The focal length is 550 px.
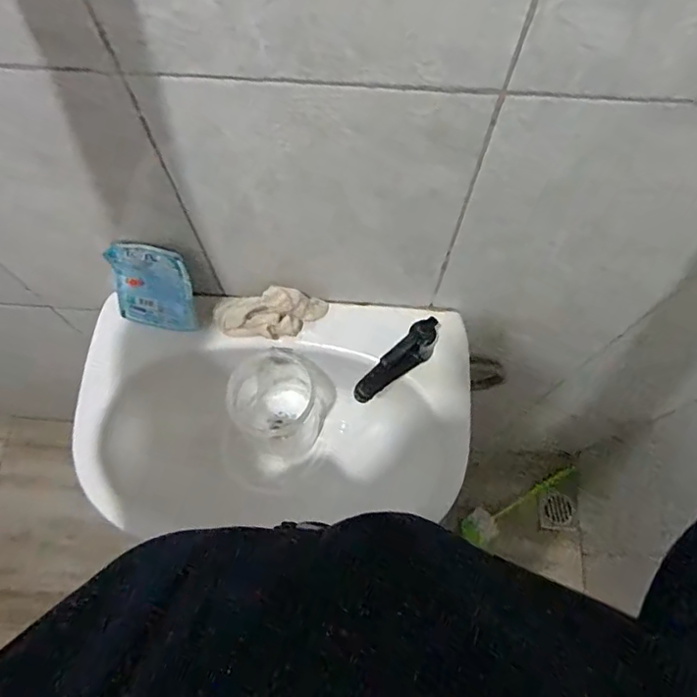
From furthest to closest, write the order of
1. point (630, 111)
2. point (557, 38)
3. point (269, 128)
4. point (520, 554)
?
1. point (520, 554)
2. point (269, 128)
3. point (630, 111)
4. point (557, 38)

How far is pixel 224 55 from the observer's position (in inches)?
13.19

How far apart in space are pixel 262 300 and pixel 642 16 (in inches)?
16.36

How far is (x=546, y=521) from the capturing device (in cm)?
119.5

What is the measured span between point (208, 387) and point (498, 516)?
2.542 feet

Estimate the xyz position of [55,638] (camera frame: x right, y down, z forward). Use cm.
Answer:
(-14.6, 14.4, 27.3)

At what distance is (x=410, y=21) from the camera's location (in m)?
0.304

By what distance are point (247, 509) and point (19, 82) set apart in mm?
504

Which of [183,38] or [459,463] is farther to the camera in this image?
[459,463]

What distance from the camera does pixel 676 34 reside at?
0.303m

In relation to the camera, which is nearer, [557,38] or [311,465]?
[557,38]

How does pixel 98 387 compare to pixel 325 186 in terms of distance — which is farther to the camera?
pixel 98 387

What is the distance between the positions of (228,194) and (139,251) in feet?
0.525

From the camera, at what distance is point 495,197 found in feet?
1.471

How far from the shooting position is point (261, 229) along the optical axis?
517 millimetres

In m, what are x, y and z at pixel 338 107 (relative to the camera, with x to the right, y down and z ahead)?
(-0.007, -0.164, 0.373)

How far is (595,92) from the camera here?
343 mm

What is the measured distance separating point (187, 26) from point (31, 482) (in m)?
1.409

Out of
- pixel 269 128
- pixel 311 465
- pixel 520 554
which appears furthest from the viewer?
pixel 520 554

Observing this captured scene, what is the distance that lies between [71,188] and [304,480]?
423mm

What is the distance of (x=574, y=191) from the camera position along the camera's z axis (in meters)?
0.431

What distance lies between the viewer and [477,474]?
125.4cm

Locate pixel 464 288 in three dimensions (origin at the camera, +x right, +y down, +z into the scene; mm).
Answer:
(128, -66, 601)
